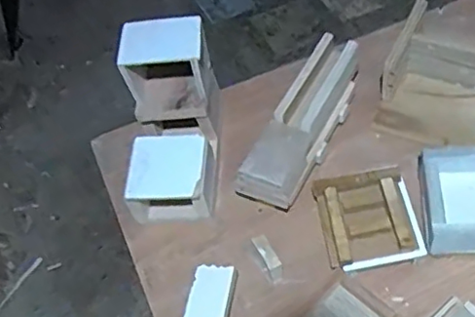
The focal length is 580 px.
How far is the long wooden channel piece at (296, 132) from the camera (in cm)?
89.5
